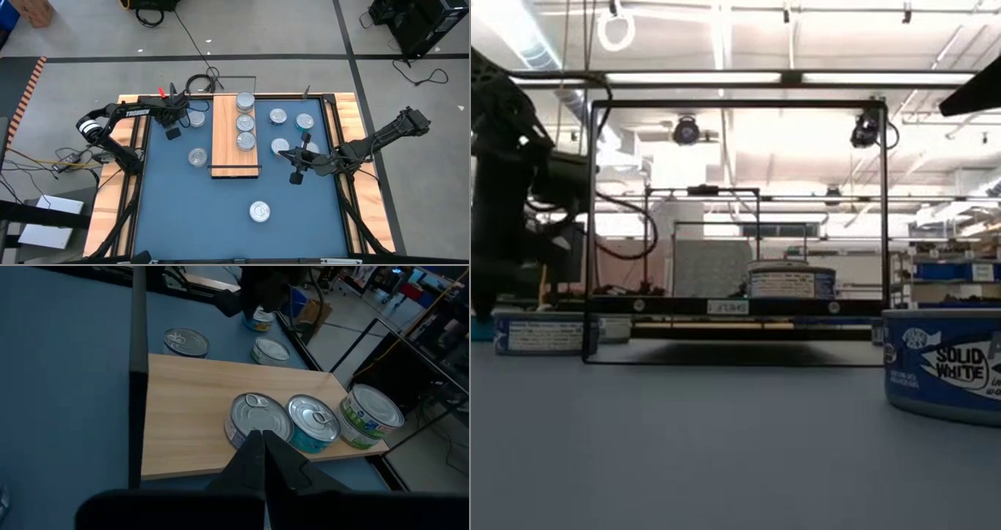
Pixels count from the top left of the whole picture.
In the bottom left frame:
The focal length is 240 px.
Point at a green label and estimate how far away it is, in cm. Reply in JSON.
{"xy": [355, 417], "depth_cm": 34.7}
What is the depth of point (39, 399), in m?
0.29
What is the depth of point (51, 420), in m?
0.28
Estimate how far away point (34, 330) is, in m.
0.37
